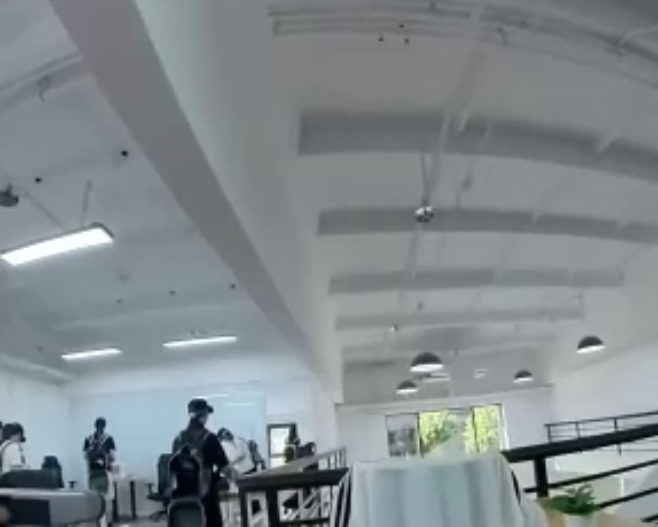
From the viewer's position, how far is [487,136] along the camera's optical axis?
9.557ft

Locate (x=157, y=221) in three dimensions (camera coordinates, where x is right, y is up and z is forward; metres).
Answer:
(-1.944, 0.538, 4.075)

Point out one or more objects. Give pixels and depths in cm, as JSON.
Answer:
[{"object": "garment", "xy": [427, 505], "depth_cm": 46.4}]

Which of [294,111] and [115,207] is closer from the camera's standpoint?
[294,111]

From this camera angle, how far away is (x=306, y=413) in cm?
543.7

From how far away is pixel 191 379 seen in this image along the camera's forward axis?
5883 millimetres

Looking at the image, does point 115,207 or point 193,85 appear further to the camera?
point 115,207

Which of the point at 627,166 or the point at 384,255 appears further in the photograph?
the point at 384,255

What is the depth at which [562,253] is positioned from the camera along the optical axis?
4680 mm

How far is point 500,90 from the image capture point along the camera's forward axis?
2565 millimetres

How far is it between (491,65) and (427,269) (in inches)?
133.45

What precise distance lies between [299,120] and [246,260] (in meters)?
1.50

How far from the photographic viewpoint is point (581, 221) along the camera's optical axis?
13.292ft

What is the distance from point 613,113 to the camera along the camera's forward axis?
2479 mm

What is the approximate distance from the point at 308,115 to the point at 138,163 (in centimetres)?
160.2

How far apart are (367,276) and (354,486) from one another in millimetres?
5007

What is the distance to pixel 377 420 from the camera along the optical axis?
18.666 ft

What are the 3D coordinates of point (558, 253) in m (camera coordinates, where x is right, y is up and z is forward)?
(3.465, 0.345, 4.723)
